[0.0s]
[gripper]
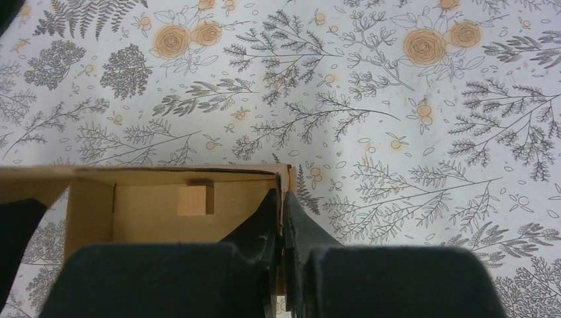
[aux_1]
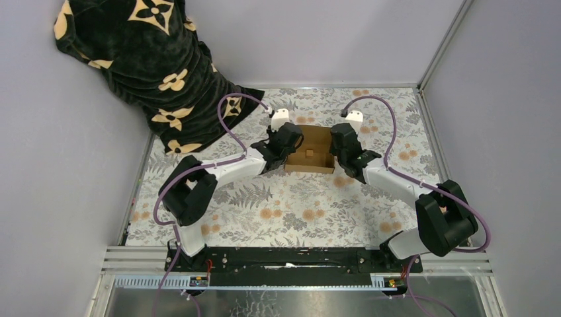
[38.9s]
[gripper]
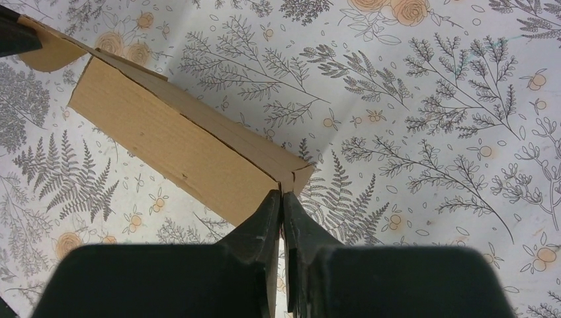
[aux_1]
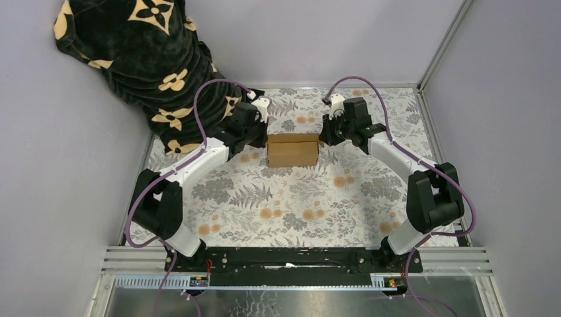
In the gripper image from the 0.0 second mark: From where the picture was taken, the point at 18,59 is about 32.7 cm away.
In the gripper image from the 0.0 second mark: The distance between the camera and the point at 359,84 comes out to 27.9 cm.
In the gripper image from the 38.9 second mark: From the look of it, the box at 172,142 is 19.9 cm from the camera.
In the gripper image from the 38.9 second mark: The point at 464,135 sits 24.3 cm from the camera.
